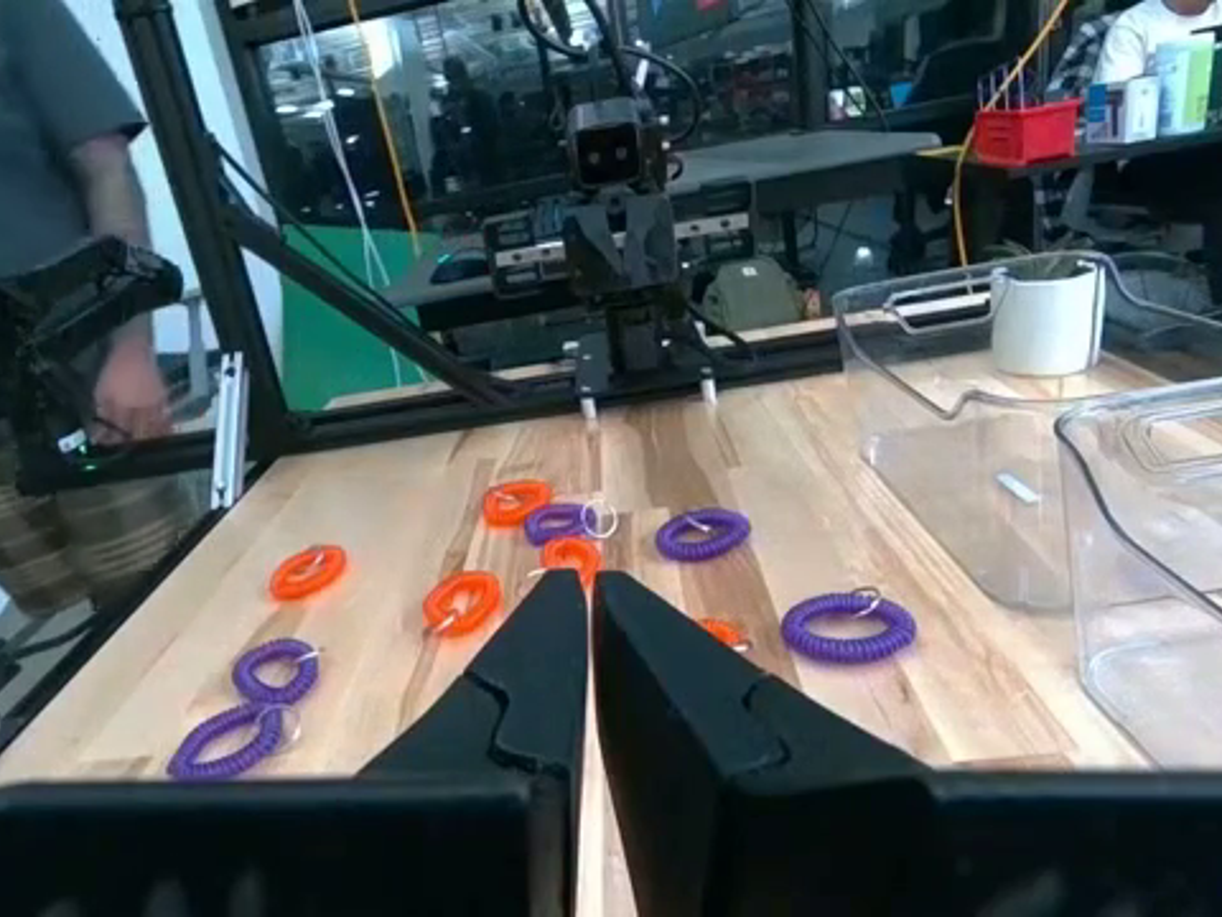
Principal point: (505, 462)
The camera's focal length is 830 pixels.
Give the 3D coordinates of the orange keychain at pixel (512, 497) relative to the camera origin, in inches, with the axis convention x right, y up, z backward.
(-0.1, -1.0, -23.8)
